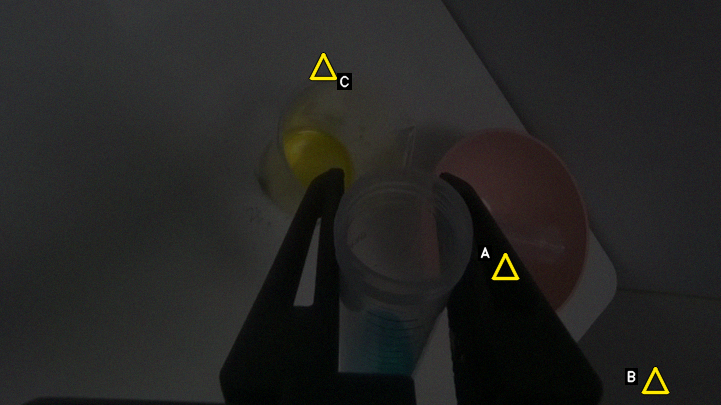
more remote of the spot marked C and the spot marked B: the spot marked B
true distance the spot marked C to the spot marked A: 0.286 m
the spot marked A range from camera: 0.086 m
